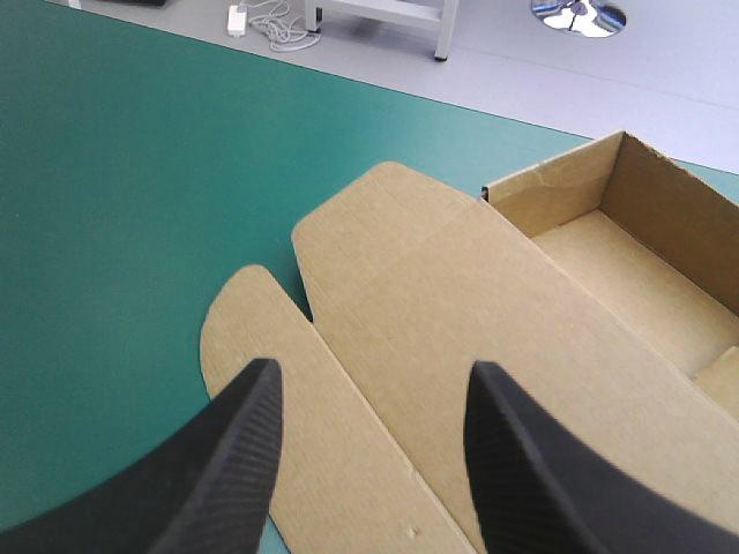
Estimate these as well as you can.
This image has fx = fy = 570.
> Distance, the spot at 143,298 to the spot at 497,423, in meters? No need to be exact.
approx 0.48 m
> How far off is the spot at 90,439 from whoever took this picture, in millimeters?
The camera is 433 mm from the spot at 90,439.
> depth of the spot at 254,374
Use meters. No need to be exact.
About 0.11 m from the camera.
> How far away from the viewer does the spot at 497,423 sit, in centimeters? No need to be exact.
10 cm from the camera.
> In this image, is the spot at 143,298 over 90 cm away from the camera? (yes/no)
no
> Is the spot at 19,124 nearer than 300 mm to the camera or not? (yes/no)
no
